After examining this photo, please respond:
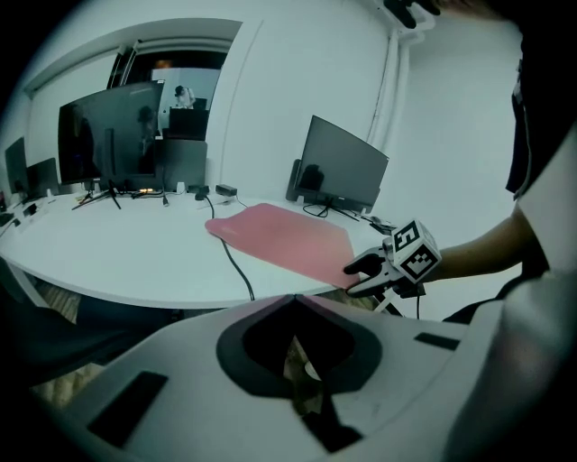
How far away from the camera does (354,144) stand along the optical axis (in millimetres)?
628

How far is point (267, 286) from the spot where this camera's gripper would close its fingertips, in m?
0.16

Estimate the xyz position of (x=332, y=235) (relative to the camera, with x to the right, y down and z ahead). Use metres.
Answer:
(0.167, 0.022, 0.531)

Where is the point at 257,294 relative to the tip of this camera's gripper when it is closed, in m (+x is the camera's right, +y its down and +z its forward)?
(-0.067, 0.062, 0.115)

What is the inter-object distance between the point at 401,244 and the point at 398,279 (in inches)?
2.43

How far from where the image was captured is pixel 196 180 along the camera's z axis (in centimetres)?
55.7

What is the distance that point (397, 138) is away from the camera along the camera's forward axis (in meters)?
0.85

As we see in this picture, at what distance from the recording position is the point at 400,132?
0.82 meters

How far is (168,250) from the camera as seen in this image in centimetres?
24.5

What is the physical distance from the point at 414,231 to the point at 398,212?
3.651ft

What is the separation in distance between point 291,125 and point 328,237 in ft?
2.18

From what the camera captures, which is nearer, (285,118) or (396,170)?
(285,118)

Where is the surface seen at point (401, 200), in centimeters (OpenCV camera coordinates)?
(96.3, -24.9, 97.6)

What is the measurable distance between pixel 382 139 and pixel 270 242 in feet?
4.09

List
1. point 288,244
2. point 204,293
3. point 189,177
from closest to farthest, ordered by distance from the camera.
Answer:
point 204,293, point 288,244, point 189,177

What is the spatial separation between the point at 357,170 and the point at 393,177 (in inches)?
22.80

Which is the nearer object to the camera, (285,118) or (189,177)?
(189,177)

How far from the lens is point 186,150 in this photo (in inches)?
18.55

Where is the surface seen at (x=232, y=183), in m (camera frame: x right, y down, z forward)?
(-0.332, -0.262, 0.720)

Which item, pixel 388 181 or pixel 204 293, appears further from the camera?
pixel 388 181

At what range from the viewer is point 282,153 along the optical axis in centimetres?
73.7

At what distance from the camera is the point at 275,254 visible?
338mm

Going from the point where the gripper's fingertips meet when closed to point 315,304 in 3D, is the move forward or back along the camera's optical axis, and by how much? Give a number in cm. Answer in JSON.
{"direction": "back", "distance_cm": 2.2}

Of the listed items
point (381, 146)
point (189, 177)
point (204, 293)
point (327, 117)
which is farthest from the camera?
point (381, 146)

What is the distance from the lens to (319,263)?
1.144ft

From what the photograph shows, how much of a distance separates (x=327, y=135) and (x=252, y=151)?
400mm

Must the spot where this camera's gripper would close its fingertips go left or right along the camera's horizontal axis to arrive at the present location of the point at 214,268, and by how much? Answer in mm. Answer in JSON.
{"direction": "left", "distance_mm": 162}
